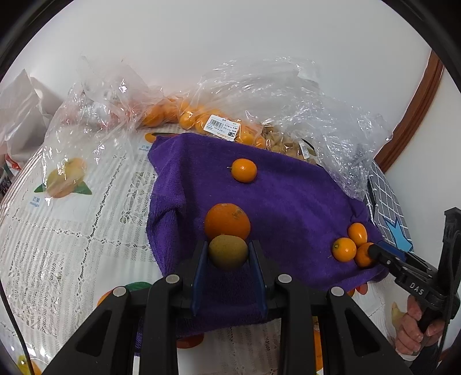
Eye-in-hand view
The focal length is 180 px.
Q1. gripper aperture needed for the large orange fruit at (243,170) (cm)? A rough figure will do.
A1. 3 centimeters.

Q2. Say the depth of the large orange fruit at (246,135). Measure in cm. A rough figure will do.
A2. 30 centimeters.

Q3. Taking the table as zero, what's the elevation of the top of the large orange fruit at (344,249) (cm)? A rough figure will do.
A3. 4 centimeters.

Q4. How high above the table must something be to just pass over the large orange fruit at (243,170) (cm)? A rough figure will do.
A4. 3 centimeters.

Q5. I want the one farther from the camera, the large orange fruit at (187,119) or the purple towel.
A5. The large orange fruit.

